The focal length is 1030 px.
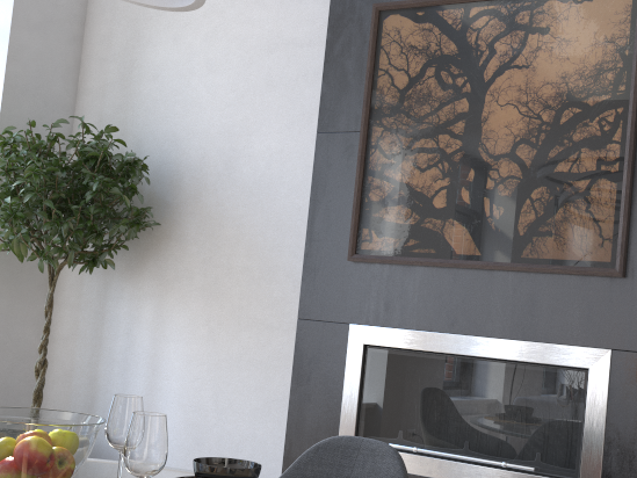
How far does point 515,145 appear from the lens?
355cm

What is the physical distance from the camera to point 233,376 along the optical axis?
4547mm

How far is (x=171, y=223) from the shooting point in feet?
16.0

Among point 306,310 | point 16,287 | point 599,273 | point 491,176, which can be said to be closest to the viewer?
point 599,273

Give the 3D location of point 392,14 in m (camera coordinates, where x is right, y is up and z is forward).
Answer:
(0.28, 0.85, 3.91)

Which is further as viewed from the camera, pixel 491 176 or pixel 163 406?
pixel 163 406

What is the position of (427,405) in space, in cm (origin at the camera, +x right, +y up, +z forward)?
(39, -59, 365)

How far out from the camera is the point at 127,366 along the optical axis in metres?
4.91

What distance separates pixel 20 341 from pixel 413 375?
229 cm

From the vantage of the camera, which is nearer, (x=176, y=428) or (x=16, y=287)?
(x=176, y=428)

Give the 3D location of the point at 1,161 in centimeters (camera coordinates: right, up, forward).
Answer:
(-138, 34, 457)

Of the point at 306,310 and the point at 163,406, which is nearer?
the point at 306,310

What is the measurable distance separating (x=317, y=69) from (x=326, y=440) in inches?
82.0

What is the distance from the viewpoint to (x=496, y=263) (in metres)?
3.53

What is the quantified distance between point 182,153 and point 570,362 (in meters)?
2.27

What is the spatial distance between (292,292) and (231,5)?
1.41 metres

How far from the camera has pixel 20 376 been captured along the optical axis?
16.7 ft

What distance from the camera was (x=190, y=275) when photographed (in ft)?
15.6

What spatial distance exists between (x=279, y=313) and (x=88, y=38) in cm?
190

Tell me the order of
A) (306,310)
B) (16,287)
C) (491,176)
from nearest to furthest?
(491,176) → (306,310) → (16,287)

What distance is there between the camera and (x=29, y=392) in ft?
16.9

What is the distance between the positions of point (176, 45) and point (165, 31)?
0.11 m

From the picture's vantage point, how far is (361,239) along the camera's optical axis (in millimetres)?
3860
